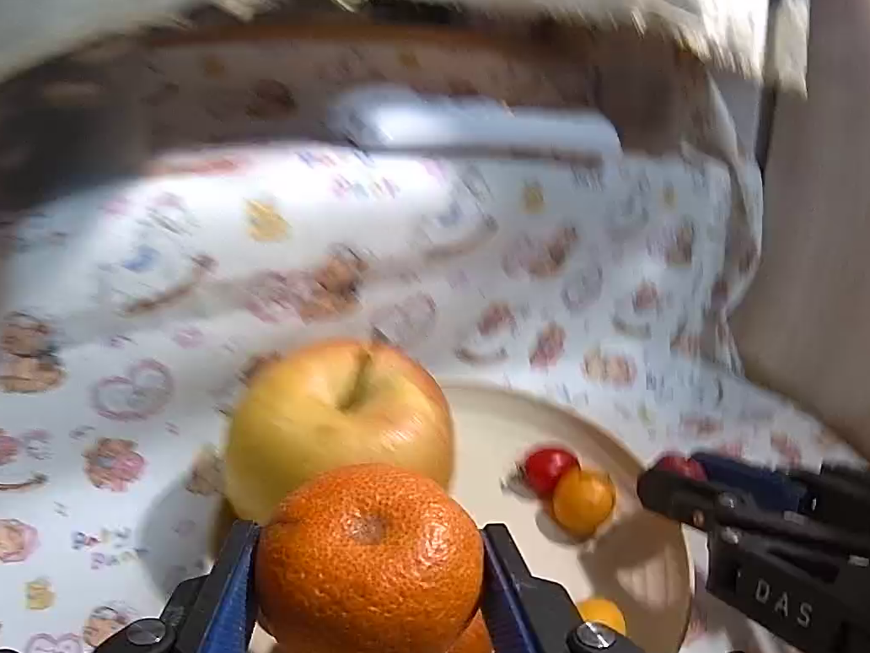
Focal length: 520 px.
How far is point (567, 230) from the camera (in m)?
0.255
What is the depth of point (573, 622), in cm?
7.8
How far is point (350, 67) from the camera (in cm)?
28.2
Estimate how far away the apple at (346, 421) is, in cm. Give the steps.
Real span: about 8.0 cm
Opposite edges: (226, 445), (446, 402)
Span in the image = sqrt((446 - 226)^2 + (445 - 402)^2) = 224 px
Distance from the camera = focal length * real span / span in the image = 520 * 8.0 / 224 = 18.6 cm
